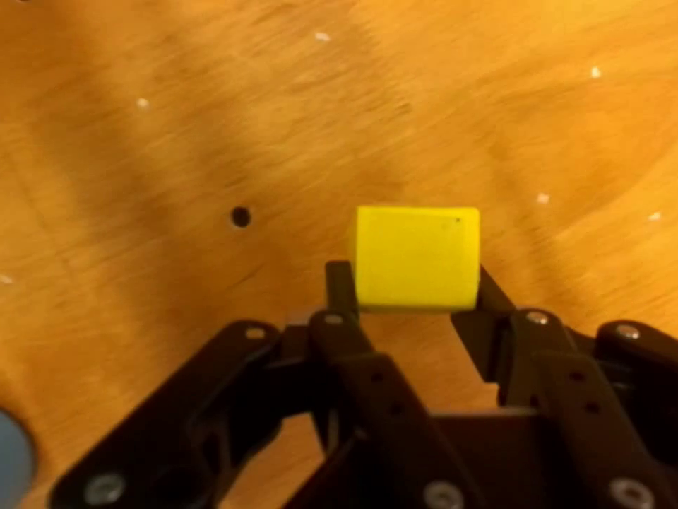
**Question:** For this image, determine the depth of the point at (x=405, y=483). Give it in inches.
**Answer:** 2.8 in

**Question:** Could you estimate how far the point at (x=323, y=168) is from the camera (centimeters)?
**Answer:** 23.6 cm

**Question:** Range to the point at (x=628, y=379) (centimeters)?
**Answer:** 11.7 cm

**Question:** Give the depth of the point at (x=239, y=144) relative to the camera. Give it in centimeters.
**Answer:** 23.4 cm

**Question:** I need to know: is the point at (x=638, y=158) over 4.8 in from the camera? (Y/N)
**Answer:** Y

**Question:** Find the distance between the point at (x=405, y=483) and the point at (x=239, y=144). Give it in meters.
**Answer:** 0.191 m

